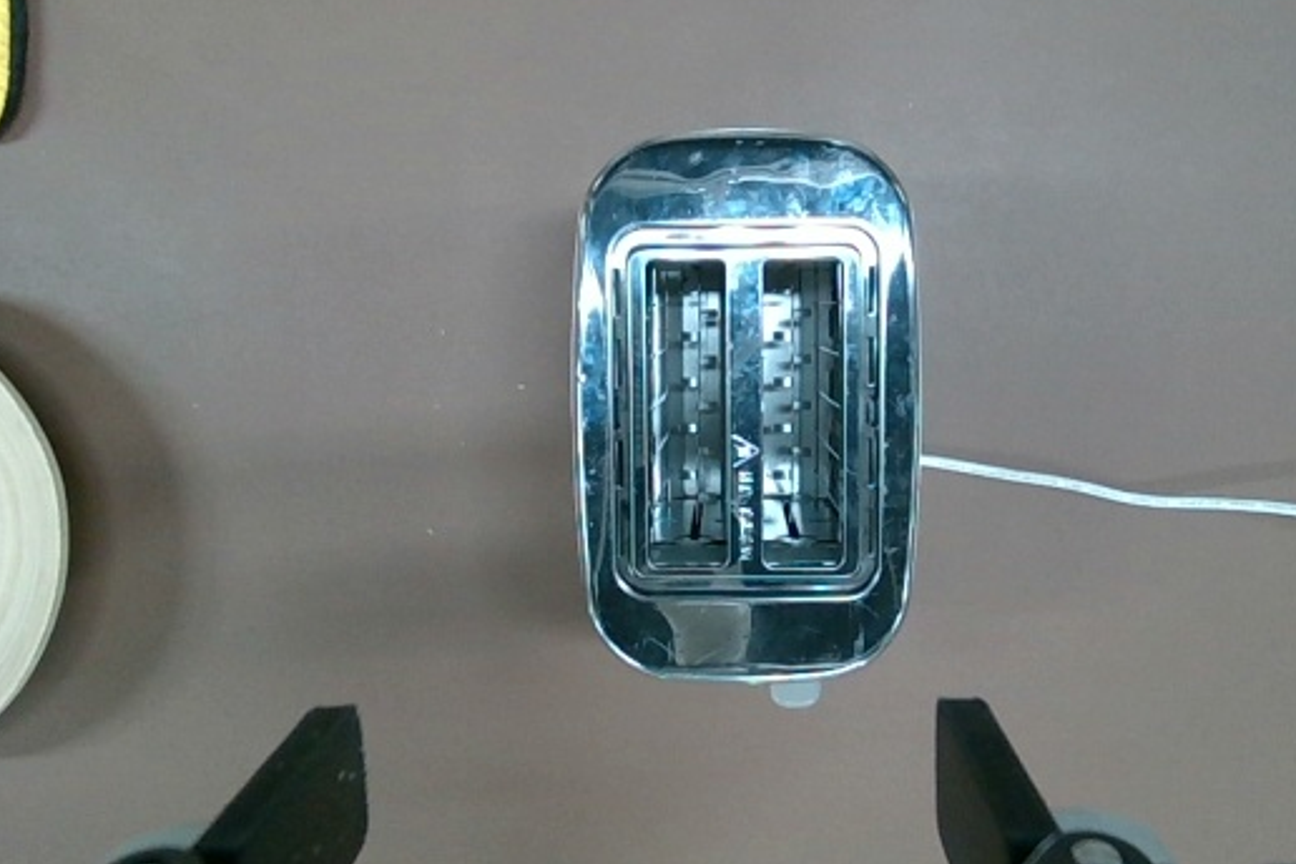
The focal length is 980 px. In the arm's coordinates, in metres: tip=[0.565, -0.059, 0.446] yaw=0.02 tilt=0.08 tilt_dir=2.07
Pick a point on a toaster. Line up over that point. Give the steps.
Toaster: pixel (744, 425)
Where the gripper would land: (708, 459)
Gap right in the image ≈ 0.017 m
Gap up in the image ≈ 0.020 m
Image right, in the arm's axes = (cos(yaw), sin(yaw)) = (cos(0.02), sin(0.02)) = (1.000, 0.020)
Image up, in the arm's axes = (-sin(yaw), cos(yaw)) = (-0.020, 1.000)
Move = gap right × image right + gap up × image up = 0.017 × (1.000, 0.020) + 0.020 × (-0.020, 1.000) = (0.017, 0.020) m
New position = tip + move = (0.565, -0.059) + (0.017, 0.020) = (0.582, -0.039) m
Length of the move = √(0.017² + 0.020²) = 0.026 m
Already lined up (within 0.02 m)? 0.026 ≥ 0.02, so no
